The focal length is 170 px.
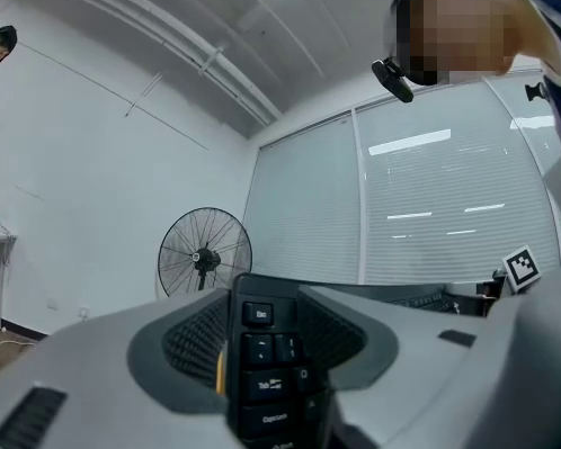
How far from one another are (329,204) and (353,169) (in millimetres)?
278

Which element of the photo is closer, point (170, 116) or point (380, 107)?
point (380, 107)

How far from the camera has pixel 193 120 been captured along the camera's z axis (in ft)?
4.403

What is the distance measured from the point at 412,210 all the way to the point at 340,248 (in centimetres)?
43.6

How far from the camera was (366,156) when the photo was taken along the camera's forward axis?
39.28 inches

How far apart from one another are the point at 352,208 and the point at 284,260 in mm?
558

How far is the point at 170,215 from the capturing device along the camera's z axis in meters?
1.181

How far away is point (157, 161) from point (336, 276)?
153.6 centimetres

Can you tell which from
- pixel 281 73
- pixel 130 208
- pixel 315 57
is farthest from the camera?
pixel 281 73

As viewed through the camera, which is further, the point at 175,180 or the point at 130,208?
the point at 175,180

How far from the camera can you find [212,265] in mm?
1129

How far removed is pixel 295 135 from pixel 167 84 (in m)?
1.376

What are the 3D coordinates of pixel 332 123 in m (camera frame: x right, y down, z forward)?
(0.440, -0.810, 1.221)

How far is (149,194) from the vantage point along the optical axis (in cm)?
106.0

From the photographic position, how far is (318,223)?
1101 mm

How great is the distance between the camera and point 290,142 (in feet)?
4.842

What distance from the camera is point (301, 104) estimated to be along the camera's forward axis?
1.489 m

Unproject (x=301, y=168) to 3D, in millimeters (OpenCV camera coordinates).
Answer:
(172, -448, 1312)

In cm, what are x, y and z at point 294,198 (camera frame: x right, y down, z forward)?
(10.8, -19.5, 127.7)

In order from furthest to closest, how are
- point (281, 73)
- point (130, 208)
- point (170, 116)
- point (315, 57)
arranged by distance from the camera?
point (281, 73) > point (315, 57) > point (170, 116) > point (130, 208)

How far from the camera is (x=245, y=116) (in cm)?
185.6

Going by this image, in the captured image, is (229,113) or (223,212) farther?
(229,113)

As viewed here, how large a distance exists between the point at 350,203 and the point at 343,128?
612mm
